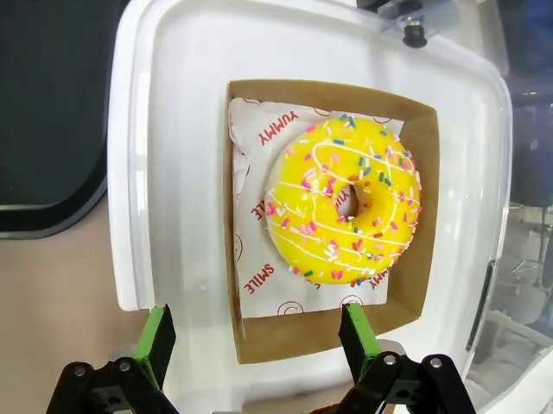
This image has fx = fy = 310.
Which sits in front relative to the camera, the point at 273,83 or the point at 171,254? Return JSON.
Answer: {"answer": "point at 273,83"}
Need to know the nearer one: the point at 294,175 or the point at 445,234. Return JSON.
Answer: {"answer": "point at 294,175"}
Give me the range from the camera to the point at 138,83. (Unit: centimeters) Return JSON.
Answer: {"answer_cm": 12.7}
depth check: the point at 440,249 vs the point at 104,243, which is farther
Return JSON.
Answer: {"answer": "point at 440,249"}
